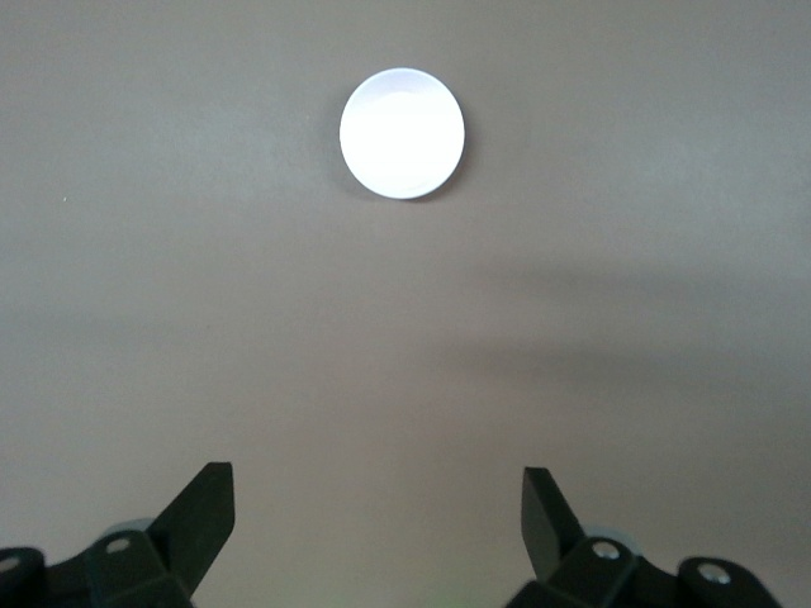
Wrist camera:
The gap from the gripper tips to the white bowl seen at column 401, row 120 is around 418 millimeters.
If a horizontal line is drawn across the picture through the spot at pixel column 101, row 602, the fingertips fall above it.
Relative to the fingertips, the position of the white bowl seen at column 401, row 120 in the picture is higher.
